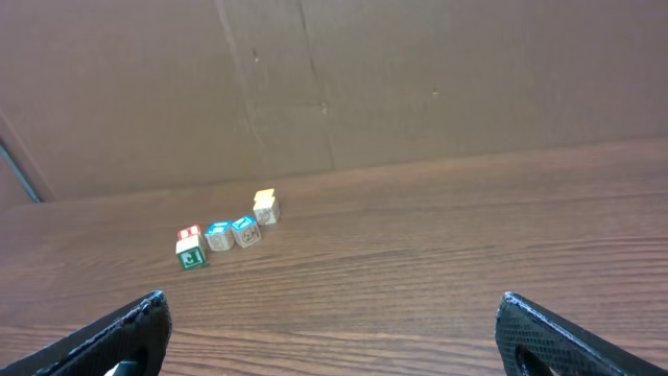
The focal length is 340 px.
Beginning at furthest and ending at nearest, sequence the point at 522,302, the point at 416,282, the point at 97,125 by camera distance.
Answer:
1. the point at 97,125
2. the point at 416,282
3. the point at 522,302

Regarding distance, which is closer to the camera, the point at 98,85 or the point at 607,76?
the point at 607,76

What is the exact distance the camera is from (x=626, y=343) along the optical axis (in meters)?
0.250

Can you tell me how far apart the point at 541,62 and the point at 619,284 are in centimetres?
35.0

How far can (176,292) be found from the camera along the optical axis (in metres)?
0.416

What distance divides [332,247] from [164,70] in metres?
0.485

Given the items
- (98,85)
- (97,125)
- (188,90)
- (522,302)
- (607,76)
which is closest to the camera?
(522,302)

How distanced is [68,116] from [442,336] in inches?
34.59

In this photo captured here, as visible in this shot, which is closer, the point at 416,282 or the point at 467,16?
the point at 416,282

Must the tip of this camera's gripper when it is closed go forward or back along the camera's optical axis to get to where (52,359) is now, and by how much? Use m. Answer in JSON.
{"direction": "back", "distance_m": 0.036}

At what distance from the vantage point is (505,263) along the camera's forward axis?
0.347 meters

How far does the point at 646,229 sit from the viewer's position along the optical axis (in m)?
0.348

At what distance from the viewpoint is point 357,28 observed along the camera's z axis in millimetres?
537

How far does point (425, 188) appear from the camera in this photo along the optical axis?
0.522 meters

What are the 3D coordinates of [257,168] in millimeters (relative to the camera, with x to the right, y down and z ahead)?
(-152, -37, 698)

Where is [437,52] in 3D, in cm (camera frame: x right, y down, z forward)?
(16.7, -21.0, 52.8)

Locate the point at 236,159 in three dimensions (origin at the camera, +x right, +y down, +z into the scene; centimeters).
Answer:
(-19.5, -5.7, 69.9)

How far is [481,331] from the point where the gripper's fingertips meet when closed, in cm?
24.4

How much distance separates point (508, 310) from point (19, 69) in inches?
39.50

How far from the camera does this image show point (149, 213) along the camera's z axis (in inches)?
25.92

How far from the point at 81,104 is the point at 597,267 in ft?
3.051

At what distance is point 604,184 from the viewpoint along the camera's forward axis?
43.2 centimetres

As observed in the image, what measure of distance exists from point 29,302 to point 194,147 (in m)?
0.368

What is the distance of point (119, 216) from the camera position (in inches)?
26.75

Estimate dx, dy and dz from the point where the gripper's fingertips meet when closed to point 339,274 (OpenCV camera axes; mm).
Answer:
(10, 65, 291)

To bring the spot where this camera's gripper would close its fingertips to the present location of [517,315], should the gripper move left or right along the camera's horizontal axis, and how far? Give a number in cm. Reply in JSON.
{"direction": "right", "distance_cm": 4.7}
